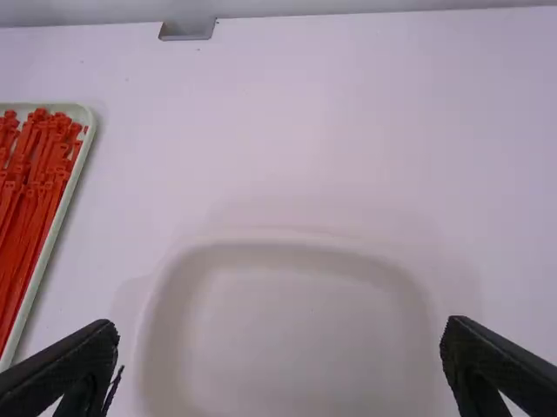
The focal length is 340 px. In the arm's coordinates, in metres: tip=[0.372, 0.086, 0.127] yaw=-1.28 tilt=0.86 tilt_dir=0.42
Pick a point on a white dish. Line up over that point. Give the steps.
White dish: pixel (287, 252)
Spot straight below the gripper: (315, 348)
Gap right in the image ~ -0.016 m
Gap up in the image ~ 0.063 m
Image right, in the arm's axes = (cos(yaw), sin(yaw)) = (cos(-1.28), sin(-1.28)) = (0.287, -0.958)
Image up, in the arm's axes = (-sin(yaw), cos(yaw)) = (0.958, 0.287)
Move = gap right * image right + gap up * image up = -0.016 * (0.287, -0.958) + 0.063 * (0.958, 0.287) = (0.056, 0.033) m
Target = tip + move = (0.372, 0.086) + (0.056, 0.033) = (0.428, 0.119) m
Length of the move = sqrt(0.056**2 + 0.033**2) = 0.065 m
Lined up before the move (within 0.02 m)? 0.065 >= 0.02, so no
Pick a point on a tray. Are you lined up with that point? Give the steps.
Tray: pixel (65, 200)
Spot straight below the gripper: (315, 348)
Gap right in the image ~ -0.217 m
Gap up in the image ~ 0.125 m
Image right, in the arm's axes = (cos(yaw), sin(yaw)) = (cos(-1.28), sin(-1.28)) = (0.287, -0.958)
Image up, in the arm's axes = (-sin(yaw), cos(yaw)) = (0.958, 0.287)
Move = gap right * image right + gap up * image up = -0.217 * (0.287, -0.958) + 0.125 * (0.958, 0.287) = (0.057, 0.244) m
Target = tip + move = (0.372, 0.086) + (0.057, 0.244) = (0.429, 0.330) m
Length of the move = sqrt(0.057**2 + 0.244**2) = 0.251 m
Lined up (within 0.02 m)? 0.251 >= 0.02, so no
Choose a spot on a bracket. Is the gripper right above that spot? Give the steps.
Bracket: pixel (187, 29)
Spot straight below the gripper: (315, 348)
Gap right in the image ~ -0.133 m
Gap up in the image ~ 0.345 m
Image right, in the arm's axes = (cos(yaw), sin(yaw)) = (cos(-1.28), sin(-1.28)) = (0.287, -0.958)
Image up, in the arm's axes = (-sin(yaw), cos(yaw)) = (0.958, 0.287)
Move = gap right * image right + gap up * image up = -0.133 * (0.287, -0.958) + 0.345 * (0.958, 0.287) = (0.292, 0.226) m
Target = tip + move = (0.372, 0.086) + (0.292, 0.226) = (0.664, 0.312) m
Length of the move = sqrt(0.292**2 + 0.226**2) = 0.369 m
Lined up (within 0.02 m)? 0.369 >= 0.02, so no
